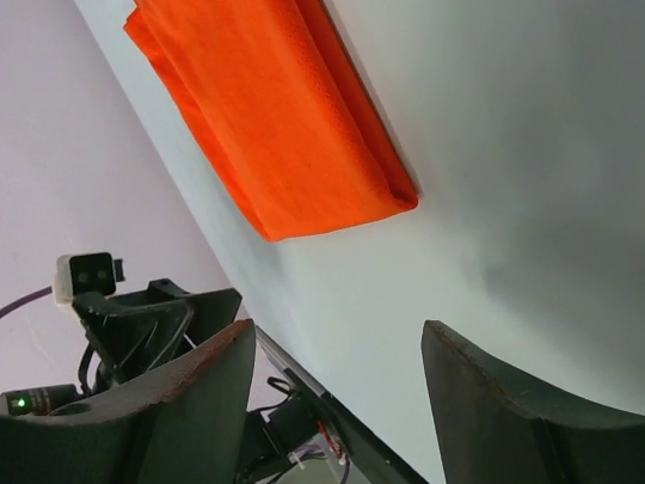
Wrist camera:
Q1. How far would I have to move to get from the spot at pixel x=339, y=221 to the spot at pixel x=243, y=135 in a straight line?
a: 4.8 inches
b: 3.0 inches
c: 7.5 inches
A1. b

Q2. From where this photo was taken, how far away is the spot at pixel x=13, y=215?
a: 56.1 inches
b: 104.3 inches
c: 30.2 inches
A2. c

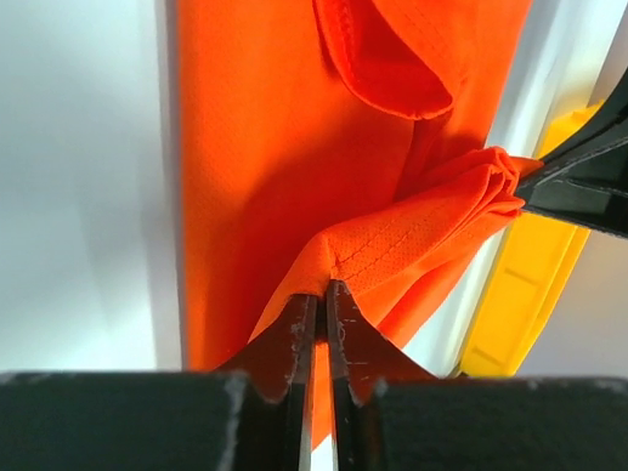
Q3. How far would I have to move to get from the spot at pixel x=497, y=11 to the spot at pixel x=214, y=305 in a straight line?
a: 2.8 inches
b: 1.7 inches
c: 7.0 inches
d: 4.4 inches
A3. c

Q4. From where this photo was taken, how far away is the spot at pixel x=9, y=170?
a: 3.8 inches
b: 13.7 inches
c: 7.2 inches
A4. a

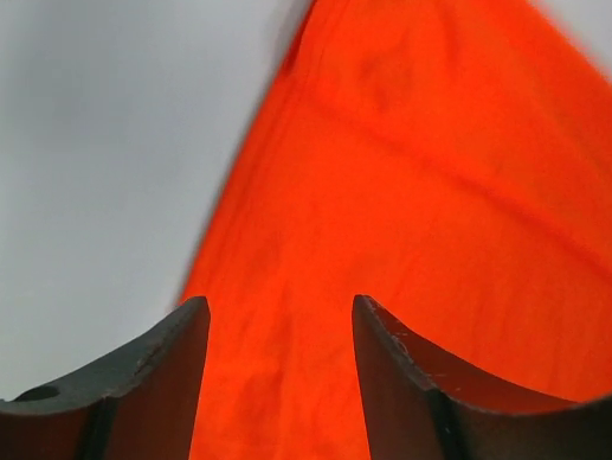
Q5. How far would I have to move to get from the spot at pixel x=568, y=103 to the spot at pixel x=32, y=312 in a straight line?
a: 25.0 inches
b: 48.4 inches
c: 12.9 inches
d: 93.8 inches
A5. c

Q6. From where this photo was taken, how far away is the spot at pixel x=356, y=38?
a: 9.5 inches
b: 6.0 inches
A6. a

